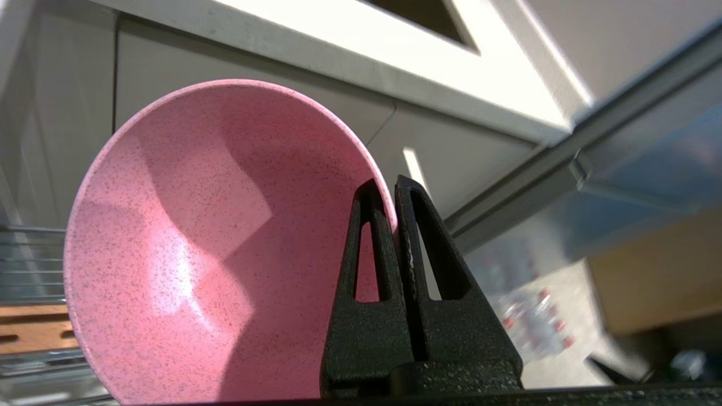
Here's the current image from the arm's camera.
Quick one: depth of the spot at pixel column 595, row 61?
1) 32 centimetres
2) 57 centimetres
3) 18 centimetres
2)
How far back from the lens is the spot at pixel column 33, row 105?
1) 37 centimetres
2) 54 centimetres
1)
Is the spot at pixel column 469, row 166 more than 30 centimetres from where the picture was taken?
1) No
2) Yes
2)
